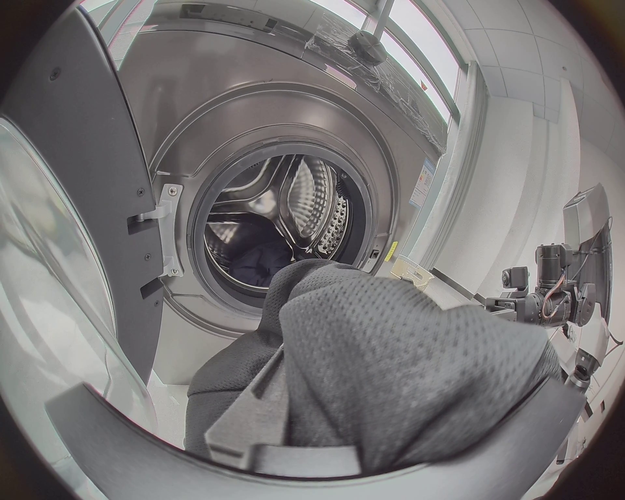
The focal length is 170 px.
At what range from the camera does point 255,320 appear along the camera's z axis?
1.028ft

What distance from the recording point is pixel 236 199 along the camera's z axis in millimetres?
444

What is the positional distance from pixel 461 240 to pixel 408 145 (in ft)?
7.46

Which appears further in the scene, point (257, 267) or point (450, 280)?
point (450, 280)

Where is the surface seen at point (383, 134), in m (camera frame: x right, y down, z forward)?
(0.115, -0.187, 0.229)

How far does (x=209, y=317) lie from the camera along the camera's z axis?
26.5cm

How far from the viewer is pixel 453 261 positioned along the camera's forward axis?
182.4cm

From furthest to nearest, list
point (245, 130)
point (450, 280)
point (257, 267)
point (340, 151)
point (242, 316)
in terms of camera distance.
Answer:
point (450, 280) → point (257, 267) → point (242, 316) → point (340, 151) → point (245, 130)

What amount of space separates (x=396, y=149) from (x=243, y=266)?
0.44 m

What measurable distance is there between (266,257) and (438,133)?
51.4cm

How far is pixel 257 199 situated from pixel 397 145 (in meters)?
0.38

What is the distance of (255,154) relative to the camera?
17.8 cm

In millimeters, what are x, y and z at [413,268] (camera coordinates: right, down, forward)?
(582, 110, 886)

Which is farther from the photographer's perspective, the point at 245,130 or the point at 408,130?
the point at 408,130

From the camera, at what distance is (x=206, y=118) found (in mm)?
138

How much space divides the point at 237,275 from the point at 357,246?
316mm

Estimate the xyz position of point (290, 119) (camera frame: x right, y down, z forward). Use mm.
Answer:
(-29, -163, 179)

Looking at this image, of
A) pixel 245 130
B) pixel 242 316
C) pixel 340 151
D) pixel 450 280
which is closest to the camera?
pixel 245 130

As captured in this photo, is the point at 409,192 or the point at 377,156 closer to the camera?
the point at 377,156

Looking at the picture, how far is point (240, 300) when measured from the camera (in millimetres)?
285

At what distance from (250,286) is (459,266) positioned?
2.48 meters

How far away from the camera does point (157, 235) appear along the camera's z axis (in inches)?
5.41

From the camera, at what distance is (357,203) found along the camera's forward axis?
12.23 inches
